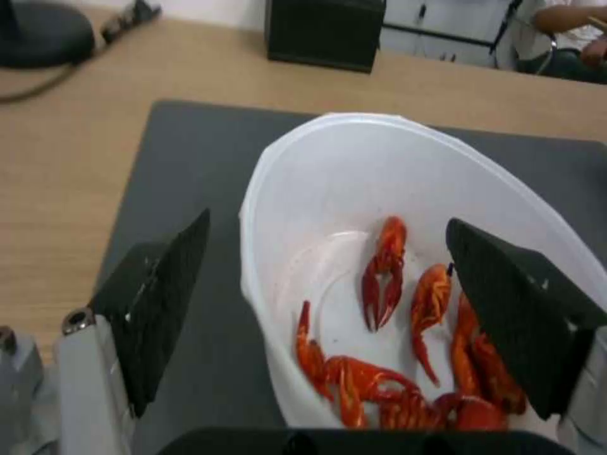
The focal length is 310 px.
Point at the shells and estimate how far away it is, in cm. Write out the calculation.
Pixel: (386, 272)
Edge pixels: (364, 272), (402, 275)
Size in pixels = sqrt((402 - 364)^2 + (275 - 272)^2) = 38 px
Real size ≈ 3.3 cm
Depth = focal length * real size / size in pixels = 310 * 3.3 / 38 = 26.9 cm
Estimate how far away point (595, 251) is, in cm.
37.9
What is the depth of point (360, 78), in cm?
57.8
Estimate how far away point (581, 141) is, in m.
0.572
